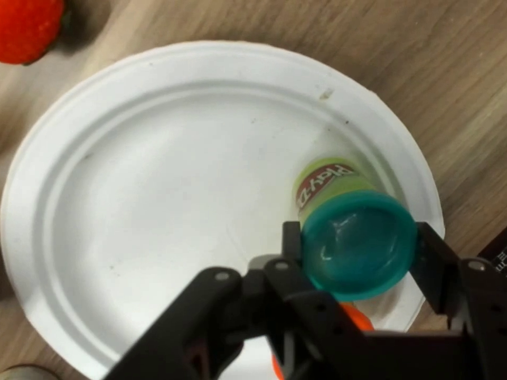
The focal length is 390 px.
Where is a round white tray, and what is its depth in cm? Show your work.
Pixel: (168, 184)
Opposite edges: (5, 263), (386, 105)
Size in pixels = sqrt((386 - 5)^2 + (263 - 105)^2) = 412 px
Real size: about 19.3 cm
Depth = focal length * real size / size in pixels = 390 * 19.3 / 412 = 18.3 cm
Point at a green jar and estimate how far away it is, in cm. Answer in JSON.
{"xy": [334, 181], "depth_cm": 16.7}
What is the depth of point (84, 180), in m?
0.185
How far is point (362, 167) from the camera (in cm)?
19.0
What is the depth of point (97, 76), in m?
0.157
